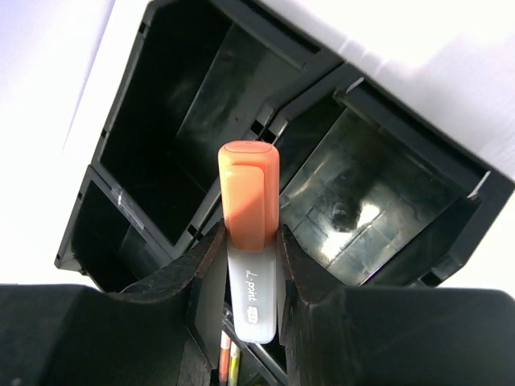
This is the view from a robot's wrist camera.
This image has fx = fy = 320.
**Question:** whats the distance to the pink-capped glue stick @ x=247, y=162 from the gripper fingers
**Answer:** About 4.5 centimeters

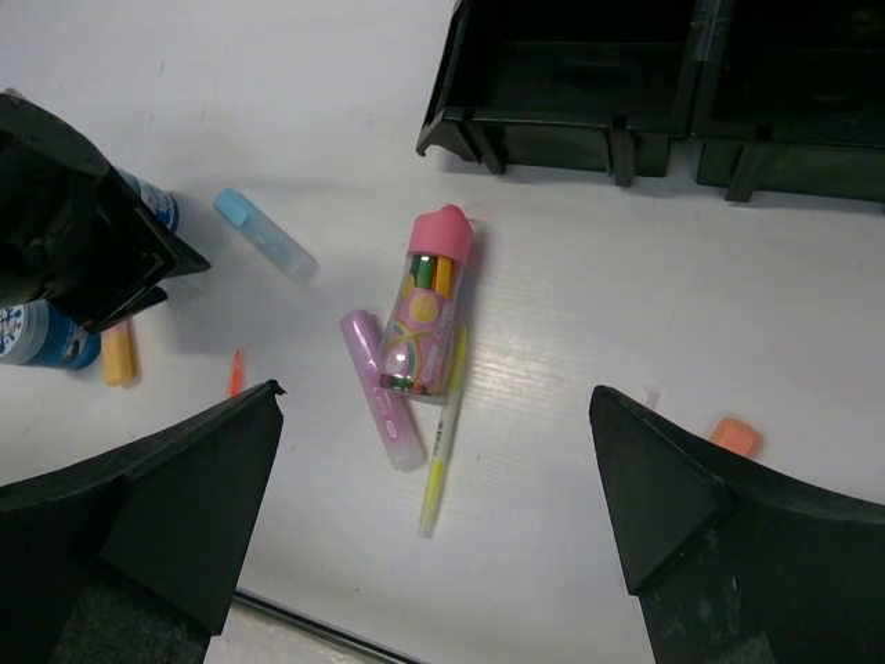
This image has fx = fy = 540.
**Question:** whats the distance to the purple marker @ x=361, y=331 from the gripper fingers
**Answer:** About 24.9 centimeters

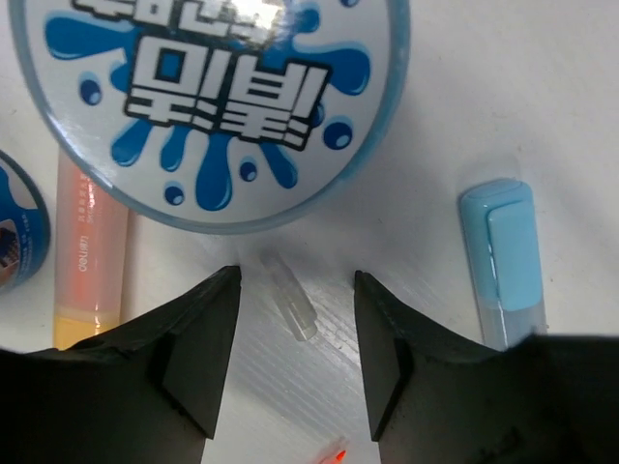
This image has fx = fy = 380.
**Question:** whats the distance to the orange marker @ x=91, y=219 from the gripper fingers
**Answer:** About 7.5 centimeters

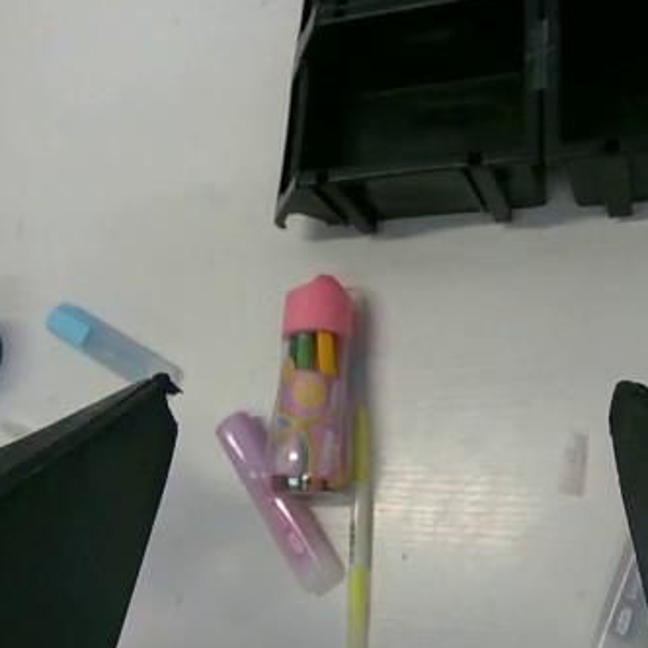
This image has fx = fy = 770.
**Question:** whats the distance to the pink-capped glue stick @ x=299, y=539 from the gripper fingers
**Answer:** About 31.8 centimeters

